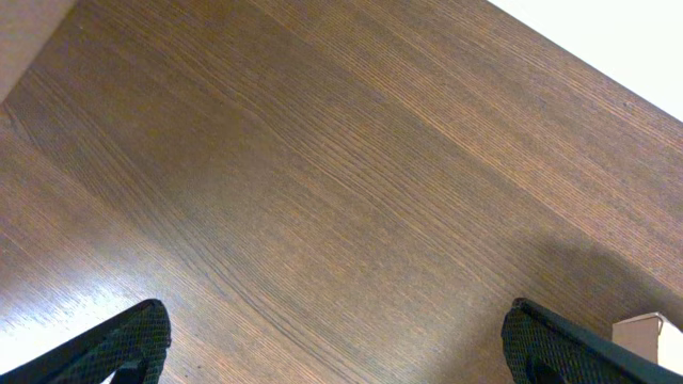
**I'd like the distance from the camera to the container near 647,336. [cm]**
Around 31.5 centimeters.

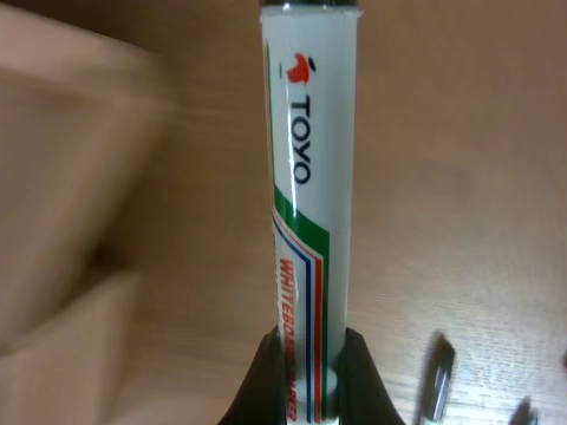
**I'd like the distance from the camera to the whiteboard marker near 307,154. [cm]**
Around 5.8 centimeters.

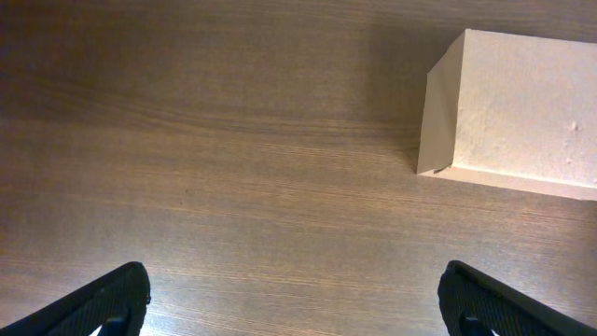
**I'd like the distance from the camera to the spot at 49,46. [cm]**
Around 42.6 centimeters.

